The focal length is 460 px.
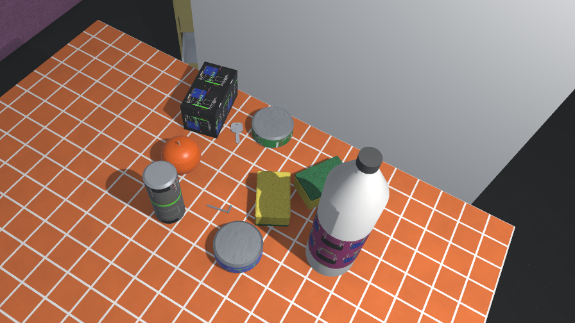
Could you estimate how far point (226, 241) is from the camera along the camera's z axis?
2.554ft

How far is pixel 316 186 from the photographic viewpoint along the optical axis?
2.767 ft

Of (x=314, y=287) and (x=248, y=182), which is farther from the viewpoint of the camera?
(x=248, y=182)

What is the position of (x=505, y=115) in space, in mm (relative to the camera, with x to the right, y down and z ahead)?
(539, -114, 1142)

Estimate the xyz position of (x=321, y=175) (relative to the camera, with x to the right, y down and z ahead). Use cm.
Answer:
(6.4, 2.7, 85.7)

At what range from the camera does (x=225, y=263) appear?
0.76 meters

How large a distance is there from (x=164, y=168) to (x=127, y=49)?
1.455 feet

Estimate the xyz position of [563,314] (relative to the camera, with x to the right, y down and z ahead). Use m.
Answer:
(1.052, 0.583, 1.757)

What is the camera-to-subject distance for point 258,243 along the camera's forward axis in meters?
0.78

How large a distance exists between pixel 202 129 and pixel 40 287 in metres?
0.39

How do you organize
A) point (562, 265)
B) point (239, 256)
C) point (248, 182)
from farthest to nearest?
1. point (562, 265)
2. point (248, 182)
3. point (239, 256)

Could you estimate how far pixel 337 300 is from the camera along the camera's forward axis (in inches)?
30.50

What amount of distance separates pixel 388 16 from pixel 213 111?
512mm

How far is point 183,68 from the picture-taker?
40.45 inches

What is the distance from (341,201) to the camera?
0.60m

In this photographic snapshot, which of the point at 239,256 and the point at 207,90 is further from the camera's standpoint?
the point at 207,90

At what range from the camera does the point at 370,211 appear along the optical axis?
0.60 metres

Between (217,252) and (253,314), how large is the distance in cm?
11.8

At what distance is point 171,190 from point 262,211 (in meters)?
0.17

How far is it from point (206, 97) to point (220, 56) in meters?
0.70

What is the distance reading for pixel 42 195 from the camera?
0.83 m

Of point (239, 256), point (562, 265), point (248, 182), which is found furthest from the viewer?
point (562, 265)
